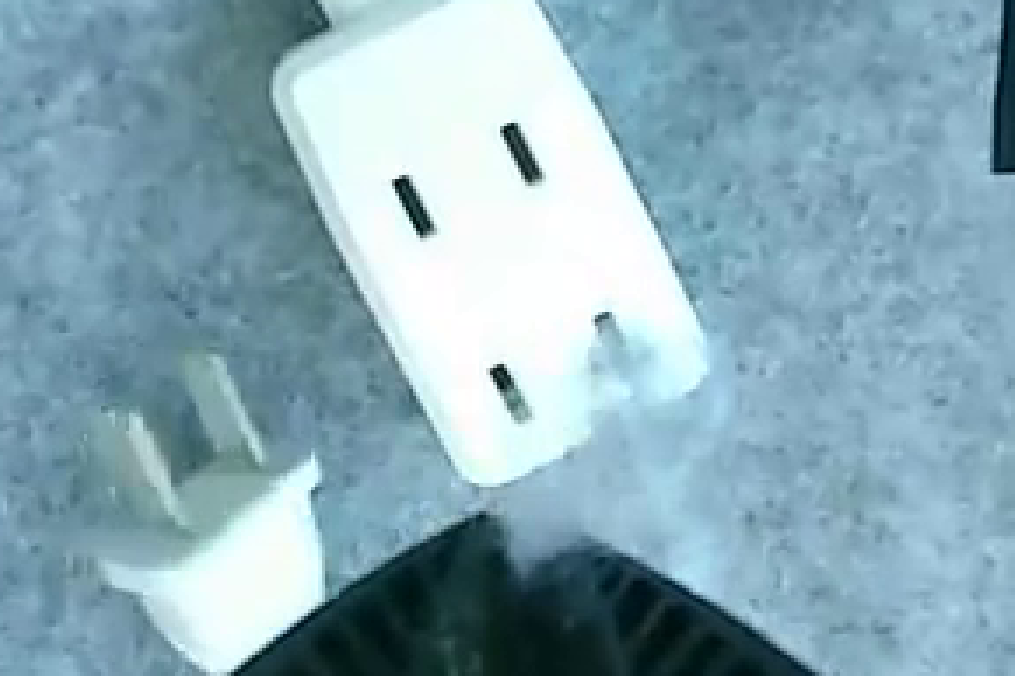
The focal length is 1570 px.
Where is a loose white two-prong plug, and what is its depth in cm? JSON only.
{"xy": [204, 530], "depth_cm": 17.2}
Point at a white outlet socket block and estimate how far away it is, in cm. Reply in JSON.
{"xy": [484, 229], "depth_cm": 15.9}
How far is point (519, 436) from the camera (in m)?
0.165
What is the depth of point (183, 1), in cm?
16.3
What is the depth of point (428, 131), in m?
0.156
